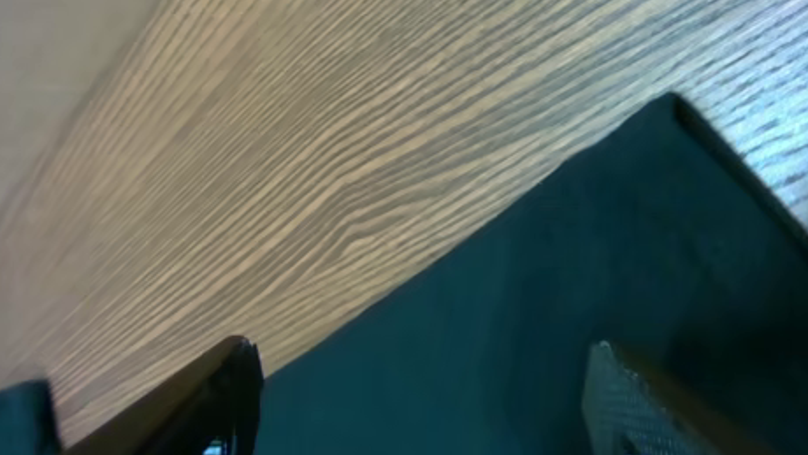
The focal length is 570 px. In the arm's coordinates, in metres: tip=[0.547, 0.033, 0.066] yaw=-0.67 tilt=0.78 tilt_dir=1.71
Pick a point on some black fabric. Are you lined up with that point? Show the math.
Black fabric: at (650, 257)
Going straight down, the gripper lands at: (582, 305)
Offset right in the image ~ 0.018 m
Offset up in the image ~ 0.014 m
Image right, in the arm's axes = (cos(yaw), sin(yaw)) = (cos(-0.67), sin(-0.67)) = (0.784, -0.621)
Image up, in the arm's axes = (-sin(yaw), cos(yaw)) = (0.621, 0.784)
Move = offset right * image right + offset up * image up = 0.018 * (0.784, -0.621) + 0.014 * (0.621, 0.784) = (0.023, 0.000) m
Target = tip + move = (0.547, 0.033) + (0.023, 0.000) = (0.570, 0.033) m
Distance to move = sqrt(0.023**2 + 0.000**2) = 0.023 m
Lined up (within 0.02 m)? 0.023 >= 0.02, so no
